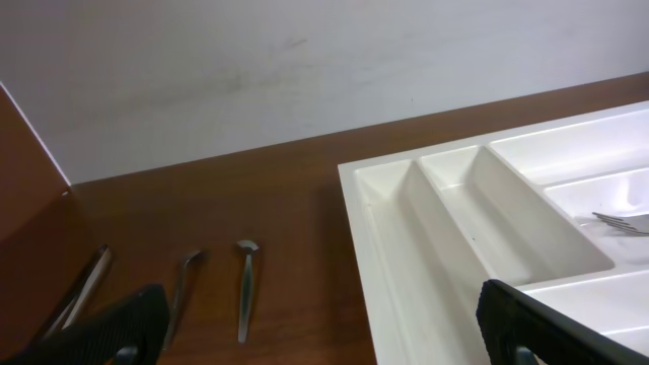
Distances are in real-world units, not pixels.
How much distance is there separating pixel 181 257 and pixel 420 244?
283 millimetres

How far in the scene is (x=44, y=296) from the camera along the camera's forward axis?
388mm

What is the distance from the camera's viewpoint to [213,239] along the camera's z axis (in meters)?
0.415

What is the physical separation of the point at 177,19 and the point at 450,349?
0.576m

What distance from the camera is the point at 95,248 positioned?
45.0 cm

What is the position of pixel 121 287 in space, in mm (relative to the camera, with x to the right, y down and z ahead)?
(-235, 120, 375)

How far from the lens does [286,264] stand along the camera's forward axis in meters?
0.355

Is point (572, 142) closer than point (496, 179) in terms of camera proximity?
No

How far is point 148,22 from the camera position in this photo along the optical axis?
0.519 m

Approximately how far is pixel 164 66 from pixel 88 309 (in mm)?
390

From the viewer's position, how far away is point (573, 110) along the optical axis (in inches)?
20.43

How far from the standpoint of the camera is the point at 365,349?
257 mm

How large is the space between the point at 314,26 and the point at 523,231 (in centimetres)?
42.5

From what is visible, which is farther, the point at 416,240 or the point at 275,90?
the point at 275,90

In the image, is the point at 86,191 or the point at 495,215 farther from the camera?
the point at 86,191

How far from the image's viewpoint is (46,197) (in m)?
0.603

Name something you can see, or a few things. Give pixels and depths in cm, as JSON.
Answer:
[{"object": "spoons", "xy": [243, 289], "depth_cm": 33.5}]

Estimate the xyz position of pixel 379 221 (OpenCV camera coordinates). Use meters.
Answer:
(0.063, 0.045, 0.389)
